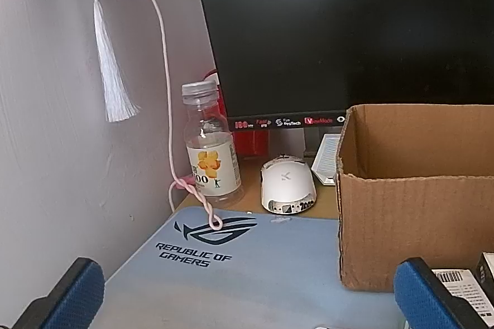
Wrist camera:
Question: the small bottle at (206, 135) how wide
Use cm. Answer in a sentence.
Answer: Side to side, the width of the small bottle at (206, 135) is about 5.2 centimetres.

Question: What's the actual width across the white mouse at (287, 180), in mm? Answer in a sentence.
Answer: The breadth of the white mouse at (287, 180) is about 60 millimetres.

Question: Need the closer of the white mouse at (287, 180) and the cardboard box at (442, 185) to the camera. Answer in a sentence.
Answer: Of the white mouse at (287, 180) and the cardboard box at (442, 185), the one in front from the camera's view is the cardboard box.

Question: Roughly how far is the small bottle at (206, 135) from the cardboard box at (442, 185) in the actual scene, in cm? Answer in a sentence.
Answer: Measured point to point, the small bottle at (206, 135) and the cardboard box at (442, 185) are 26.6 centimetres apart.

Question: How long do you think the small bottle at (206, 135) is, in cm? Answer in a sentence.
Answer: In the real world, the longest dimension of the small bottle at (206, 135) is about 14.8 centimetres.

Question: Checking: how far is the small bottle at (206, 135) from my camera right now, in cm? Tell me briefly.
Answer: The depth of the small bottle at (206, 135) is 38.6 centimetres.

